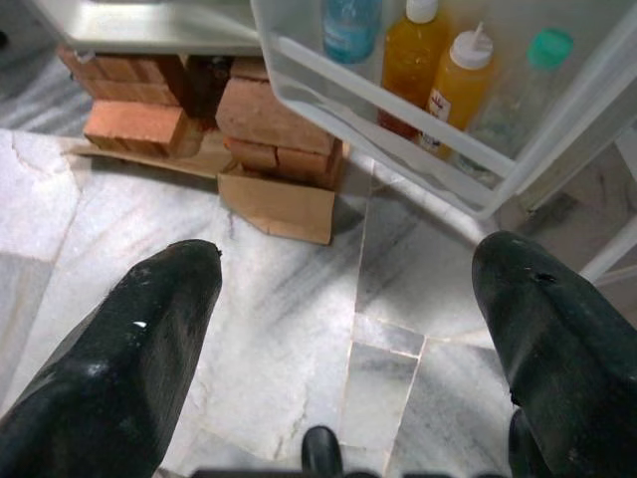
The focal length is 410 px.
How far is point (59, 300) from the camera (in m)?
0.811
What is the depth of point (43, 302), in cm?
81.3
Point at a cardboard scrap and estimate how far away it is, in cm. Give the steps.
Location: (280, 203)
Edge pixels: (218, 187), (334, 223)
Size in the image = √((334 − 218)² + (223 − 187)²) = 121 px
Real size ≈ 24.0 cm
Distance from the camera = focal length × real size / size in the image = 410 × 24.0 / 121 = 81.3 cm
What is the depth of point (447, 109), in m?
0.415
